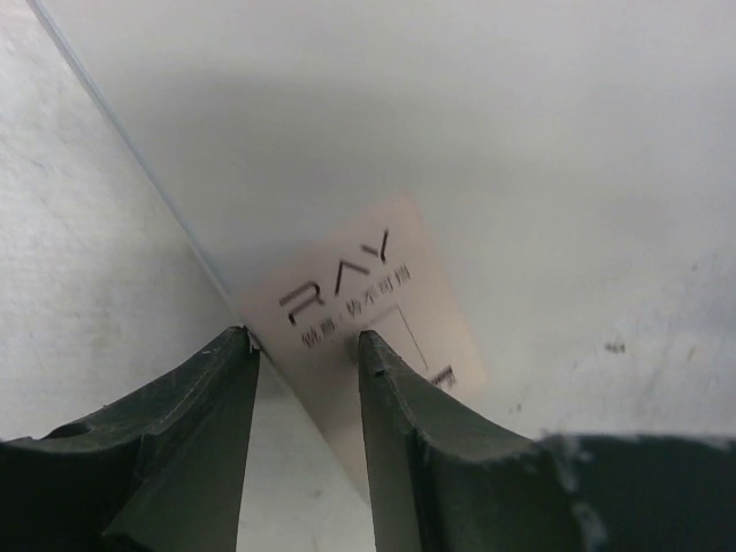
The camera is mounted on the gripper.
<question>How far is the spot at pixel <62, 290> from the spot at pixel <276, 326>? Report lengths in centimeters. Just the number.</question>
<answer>6.2</answer>
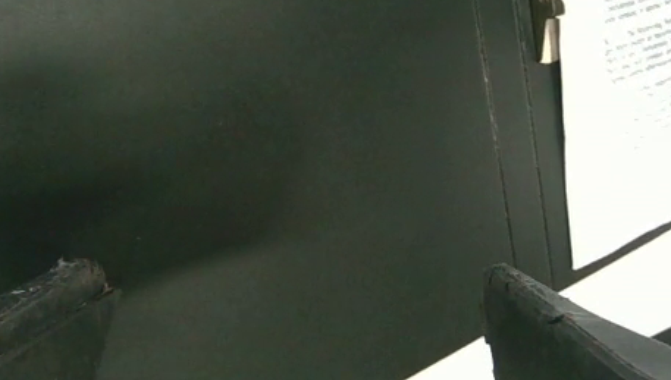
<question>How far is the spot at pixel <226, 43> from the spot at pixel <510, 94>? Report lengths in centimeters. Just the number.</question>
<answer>11.8</answer>
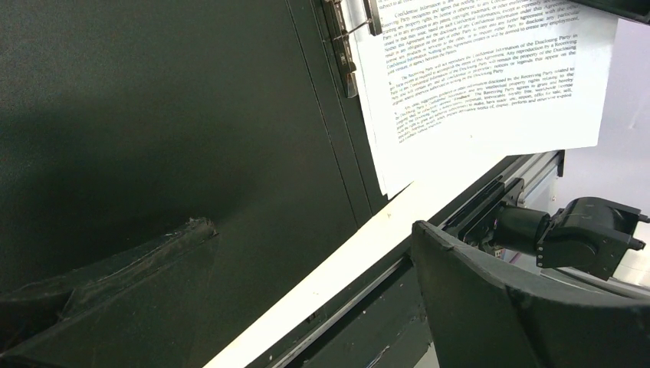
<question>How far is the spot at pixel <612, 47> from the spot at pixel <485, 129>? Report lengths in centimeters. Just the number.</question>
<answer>10.6</answer>
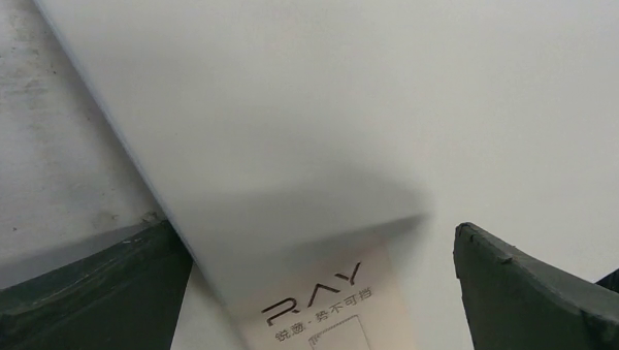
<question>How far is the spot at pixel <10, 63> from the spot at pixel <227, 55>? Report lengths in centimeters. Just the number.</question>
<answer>5.2</answer>
